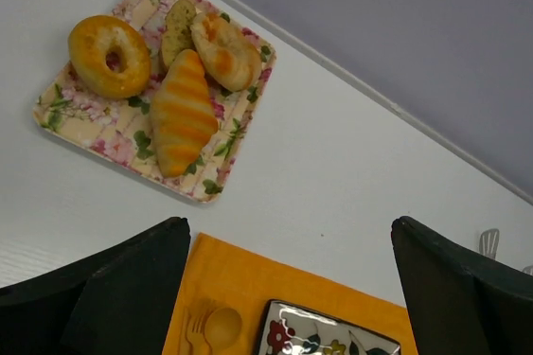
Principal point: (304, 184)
Prompt: Could you estimate the x, y, z coordinates of the bread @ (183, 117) relative to the camera? I'd like them in meters, and the axes are x right, y down, z forward.
Response: [-0.134, -0.073, 0.409]

